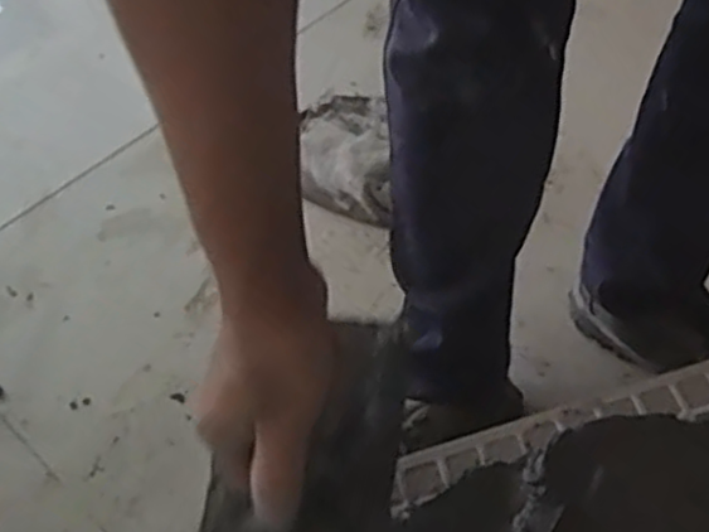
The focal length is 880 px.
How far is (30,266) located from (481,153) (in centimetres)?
55.7

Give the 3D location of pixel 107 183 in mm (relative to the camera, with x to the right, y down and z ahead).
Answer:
(-275, -93, 1024)

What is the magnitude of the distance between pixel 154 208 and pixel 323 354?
597mm

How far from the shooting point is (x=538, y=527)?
1.724 ft

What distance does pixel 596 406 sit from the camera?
1.920 feet

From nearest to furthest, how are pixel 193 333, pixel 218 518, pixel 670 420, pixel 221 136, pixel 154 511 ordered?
pixel 221 136 < pixel 218 518 < pixel 670 420 < pixel 154 511 < pixel 193 333

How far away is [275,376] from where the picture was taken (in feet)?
1.429

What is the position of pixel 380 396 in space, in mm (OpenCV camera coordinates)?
(17, 78, 528)

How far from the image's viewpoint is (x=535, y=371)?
819 millimetres

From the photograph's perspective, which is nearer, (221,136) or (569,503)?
(221,136)

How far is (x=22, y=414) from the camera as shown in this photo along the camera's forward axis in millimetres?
862

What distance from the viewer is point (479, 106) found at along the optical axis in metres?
0.604

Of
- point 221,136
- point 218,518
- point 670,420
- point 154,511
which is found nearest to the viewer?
point 221,136

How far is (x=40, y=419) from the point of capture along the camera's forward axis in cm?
85.7

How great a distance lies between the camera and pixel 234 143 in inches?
16.13

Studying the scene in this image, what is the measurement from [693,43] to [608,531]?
32.8cm

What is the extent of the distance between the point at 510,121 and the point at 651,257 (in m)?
0.193

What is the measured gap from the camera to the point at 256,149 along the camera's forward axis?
41.8 cm

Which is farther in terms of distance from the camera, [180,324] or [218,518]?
[180,324]

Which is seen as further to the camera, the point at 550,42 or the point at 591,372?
the point at 591,372

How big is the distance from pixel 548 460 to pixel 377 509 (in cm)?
12.2

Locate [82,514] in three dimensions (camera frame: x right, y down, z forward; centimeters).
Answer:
(-23.1, 21.4, 78.7)

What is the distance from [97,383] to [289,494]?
18.68 inches
